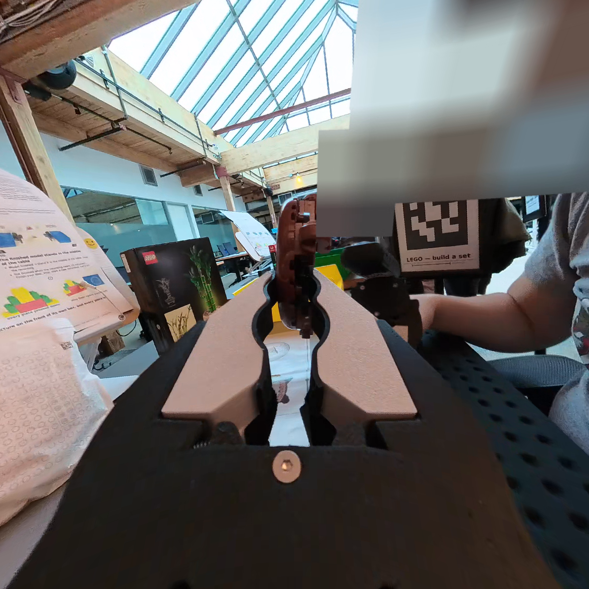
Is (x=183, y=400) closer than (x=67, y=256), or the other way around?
(x=183, y=400)

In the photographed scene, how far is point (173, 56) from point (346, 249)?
6257 millimetres

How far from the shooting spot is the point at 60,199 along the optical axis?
8.591 feet

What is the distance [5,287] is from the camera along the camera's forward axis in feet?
1.19

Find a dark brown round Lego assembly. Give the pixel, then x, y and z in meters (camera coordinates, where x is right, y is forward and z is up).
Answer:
[291, 242], at (-0.001, 0.120, 0.025)

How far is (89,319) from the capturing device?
43.4cm

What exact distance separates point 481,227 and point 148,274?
78.0 cm

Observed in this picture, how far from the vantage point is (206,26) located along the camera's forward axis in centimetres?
422.0

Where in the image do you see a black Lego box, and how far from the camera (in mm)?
[172, 286], 540 mm

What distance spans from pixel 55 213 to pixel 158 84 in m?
6.02

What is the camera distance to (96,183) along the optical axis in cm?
449.5

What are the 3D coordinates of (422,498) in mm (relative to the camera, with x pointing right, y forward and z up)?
(24, 46, -38)

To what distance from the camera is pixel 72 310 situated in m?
0.42

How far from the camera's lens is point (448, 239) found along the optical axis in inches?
26.33

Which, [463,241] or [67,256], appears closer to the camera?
[67,256]

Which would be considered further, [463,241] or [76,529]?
[463,241]

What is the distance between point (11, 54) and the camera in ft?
7.12

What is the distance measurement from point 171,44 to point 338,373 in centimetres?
621.9

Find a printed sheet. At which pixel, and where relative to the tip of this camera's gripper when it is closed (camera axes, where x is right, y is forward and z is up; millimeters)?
(41, 255), offset (-431, 269, 53)

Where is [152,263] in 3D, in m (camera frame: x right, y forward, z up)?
(-0.293, 0.511, 0.063)
